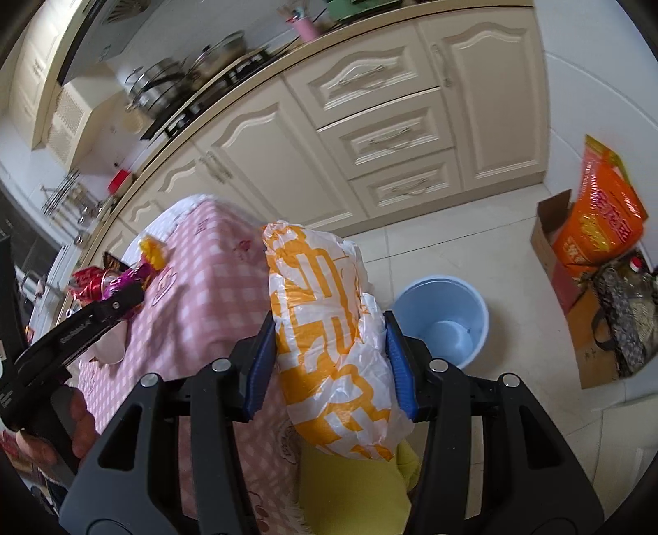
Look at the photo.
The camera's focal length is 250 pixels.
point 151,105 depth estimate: 0.779 m
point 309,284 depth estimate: 0.106 m
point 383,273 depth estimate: 0.973 m
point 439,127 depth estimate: 0.684 m
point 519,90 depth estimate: 0.507 m
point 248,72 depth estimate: 0.792 m
